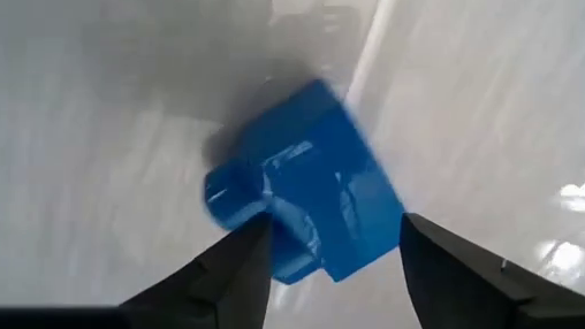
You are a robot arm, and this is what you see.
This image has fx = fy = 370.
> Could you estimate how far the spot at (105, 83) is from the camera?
12.9 centimetres
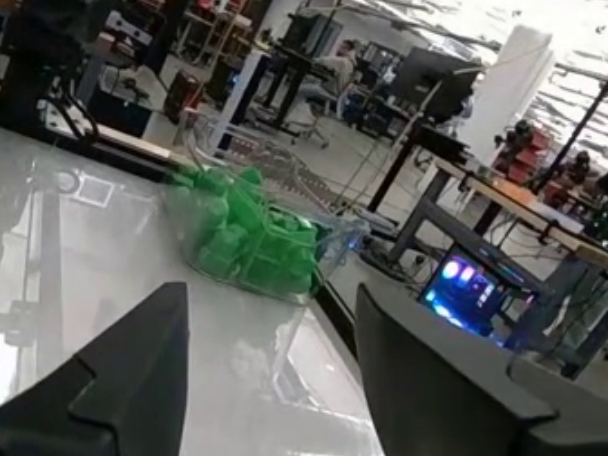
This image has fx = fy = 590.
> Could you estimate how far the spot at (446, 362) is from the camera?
7.7 centimetres
